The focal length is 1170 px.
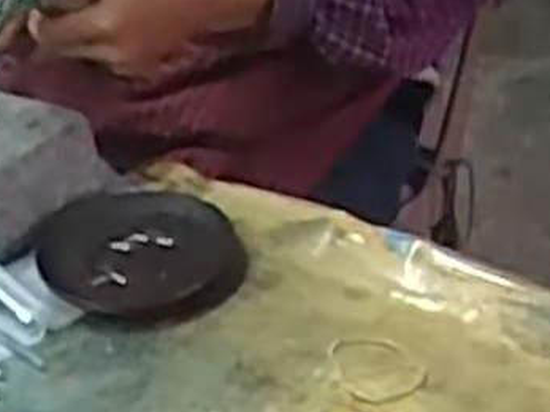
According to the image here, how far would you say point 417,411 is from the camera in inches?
23.40

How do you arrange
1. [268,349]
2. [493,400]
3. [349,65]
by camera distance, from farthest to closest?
1. [349,65]
2. [268,349]
3. [493,400]

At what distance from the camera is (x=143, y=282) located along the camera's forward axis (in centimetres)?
74.3

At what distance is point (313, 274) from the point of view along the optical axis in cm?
73.6

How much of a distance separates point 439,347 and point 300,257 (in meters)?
0.134

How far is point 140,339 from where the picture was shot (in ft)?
2.289

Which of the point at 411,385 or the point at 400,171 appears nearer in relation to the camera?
the point at 411,385

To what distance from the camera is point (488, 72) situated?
6.990ft

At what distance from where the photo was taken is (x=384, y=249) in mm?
724

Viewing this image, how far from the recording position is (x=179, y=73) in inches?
40.91

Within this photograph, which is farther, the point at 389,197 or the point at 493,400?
the point at 389,197

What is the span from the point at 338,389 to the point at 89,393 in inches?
5.39

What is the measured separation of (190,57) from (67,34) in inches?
7.51

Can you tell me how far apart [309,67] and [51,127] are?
0.762ft

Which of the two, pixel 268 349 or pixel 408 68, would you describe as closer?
pixel 268 349

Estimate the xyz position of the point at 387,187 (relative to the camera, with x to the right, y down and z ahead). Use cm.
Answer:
(10.4, -1.7, 107.9)

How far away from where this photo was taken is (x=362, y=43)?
36.04 inches

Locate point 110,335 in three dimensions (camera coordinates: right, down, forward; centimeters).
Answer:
(-9.7, 7.6, 70.3)

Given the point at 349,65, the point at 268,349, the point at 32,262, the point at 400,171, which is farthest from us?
the point at 400,171

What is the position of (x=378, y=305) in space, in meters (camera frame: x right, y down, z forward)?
(0.061, 0.058, 0.686)

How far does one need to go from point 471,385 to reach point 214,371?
0.144 metres

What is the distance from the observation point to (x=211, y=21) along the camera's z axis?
94.0 cm

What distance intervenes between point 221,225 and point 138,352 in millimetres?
133
